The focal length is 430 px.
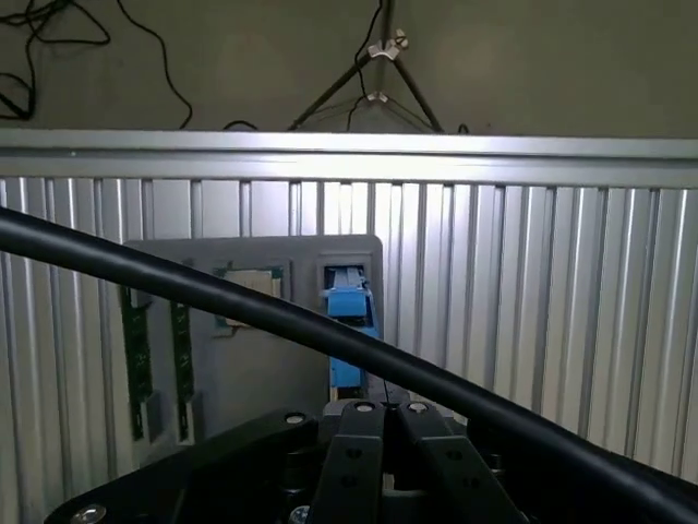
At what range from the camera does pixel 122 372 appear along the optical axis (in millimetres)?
356

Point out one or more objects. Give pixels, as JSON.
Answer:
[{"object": "glossy black cable", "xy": [217, 289]}]

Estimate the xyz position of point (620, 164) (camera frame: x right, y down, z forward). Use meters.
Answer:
(0.212, -0.080, 0.331)

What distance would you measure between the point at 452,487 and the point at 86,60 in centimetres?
144.3

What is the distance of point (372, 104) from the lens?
1.095 meters

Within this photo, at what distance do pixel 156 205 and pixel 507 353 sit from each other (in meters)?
0.304

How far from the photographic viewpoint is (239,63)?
1.158 meters

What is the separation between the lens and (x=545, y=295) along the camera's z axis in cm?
34.4

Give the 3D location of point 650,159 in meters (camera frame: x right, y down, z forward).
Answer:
(0.235, -0.083, 0.331)

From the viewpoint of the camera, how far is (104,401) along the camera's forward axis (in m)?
0.359

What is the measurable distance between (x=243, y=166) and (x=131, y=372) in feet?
0.582

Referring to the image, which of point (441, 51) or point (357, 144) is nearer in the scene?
point (357, 144)

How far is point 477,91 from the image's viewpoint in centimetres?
116.5

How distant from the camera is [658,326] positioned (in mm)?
342

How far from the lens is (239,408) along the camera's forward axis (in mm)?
346

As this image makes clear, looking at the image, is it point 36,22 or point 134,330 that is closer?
point 134,330

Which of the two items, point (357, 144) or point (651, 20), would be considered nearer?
point (357, 144)

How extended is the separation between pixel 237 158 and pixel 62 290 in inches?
7.18
